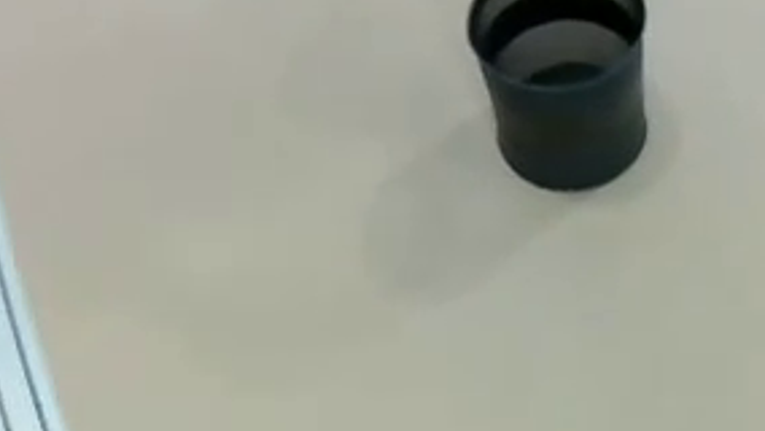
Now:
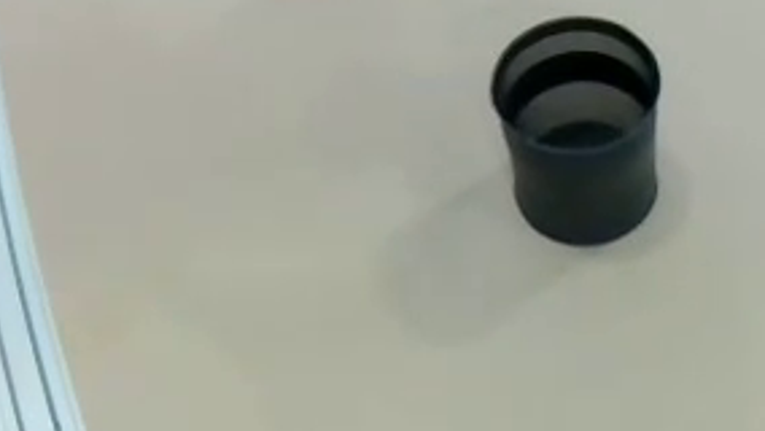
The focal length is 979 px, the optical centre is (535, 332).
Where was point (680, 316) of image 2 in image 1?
[675, 261]
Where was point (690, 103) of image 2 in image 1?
[675, 38]
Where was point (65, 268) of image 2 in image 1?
[36, 238]
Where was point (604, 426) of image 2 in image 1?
[599, 379]
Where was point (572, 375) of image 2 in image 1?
[563, 327]
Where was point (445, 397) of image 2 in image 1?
[431, 354]
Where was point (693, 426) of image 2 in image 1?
[693, 376]
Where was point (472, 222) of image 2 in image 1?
[454, 171]
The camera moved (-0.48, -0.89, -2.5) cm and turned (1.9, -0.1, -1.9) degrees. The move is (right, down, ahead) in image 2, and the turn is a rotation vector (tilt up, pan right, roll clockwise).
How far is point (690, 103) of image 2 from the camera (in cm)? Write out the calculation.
In image 1: (675, 38)
Lens distortion: too large to triangulate
Depth by eye: about 56.7 cm
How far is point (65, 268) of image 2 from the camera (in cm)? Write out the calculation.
In image 1: (36, 238)
Lens distortion: too large to triangulate
Depth by eye: about 56.9 cm
